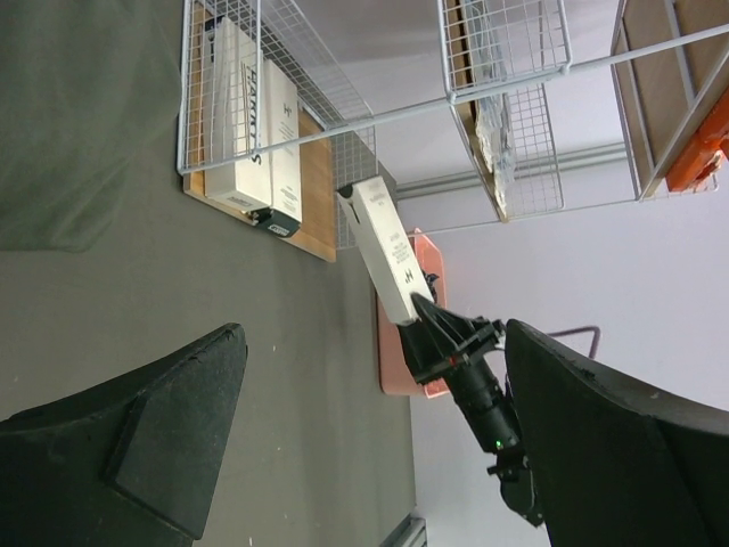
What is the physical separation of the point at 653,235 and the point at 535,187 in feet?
0.805

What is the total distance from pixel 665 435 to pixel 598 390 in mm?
22

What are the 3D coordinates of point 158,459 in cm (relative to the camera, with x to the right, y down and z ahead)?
(-4.4, 3.8, 9.1)

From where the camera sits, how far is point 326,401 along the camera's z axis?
59.1 centimetres

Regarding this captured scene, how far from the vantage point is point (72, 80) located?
7.71 inches

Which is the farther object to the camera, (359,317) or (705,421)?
(359,317)

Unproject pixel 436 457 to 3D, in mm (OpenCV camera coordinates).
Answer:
(140, 385, 931)

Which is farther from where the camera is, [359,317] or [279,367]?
[359,317]

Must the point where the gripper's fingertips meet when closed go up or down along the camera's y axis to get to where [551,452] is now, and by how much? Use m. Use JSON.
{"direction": "down", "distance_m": 0.024}

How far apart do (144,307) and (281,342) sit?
0.635 ft

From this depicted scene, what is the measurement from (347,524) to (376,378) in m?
0.236

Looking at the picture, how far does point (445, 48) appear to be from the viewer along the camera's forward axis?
11.81 inches

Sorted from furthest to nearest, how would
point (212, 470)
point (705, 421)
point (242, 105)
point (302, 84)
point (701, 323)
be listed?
point (701, 323) → point (302, 84) → point (242, 105) → point (212, 470) → point (705, 421)

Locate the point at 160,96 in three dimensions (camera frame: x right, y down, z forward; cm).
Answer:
(-12.1, -10.2, 25.3)

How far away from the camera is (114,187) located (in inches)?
9.76

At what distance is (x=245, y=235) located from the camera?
0.463m

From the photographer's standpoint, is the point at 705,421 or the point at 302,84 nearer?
the point at 705,421

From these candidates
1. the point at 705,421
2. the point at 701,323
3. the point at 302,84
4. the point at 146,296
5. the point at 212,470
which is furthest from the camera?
the point at 701,323

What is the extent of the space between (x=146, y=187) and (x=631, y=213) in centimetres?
88.3

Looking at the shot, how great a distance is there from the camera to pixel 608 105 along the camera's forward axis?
760mm

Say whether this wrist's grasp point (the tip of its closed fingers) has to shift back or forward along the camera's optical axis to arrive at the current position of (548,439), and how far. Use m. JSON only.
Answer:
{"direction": "back", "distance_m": 0.040}

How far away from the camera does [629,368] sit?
0.843m

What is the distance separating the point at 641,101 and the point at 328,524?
601 millimetres

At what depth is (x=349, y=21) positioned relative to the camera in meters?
0.544

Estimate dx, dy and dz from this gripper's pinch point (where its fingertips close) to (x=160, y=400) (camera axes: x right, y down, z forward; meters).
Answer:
(-0.044, 0.007, -0.058)

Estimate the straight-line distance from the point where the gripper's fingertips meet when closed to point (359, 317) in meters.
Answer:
0.585

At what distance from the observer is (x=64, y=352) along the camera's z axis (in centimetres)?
27.2
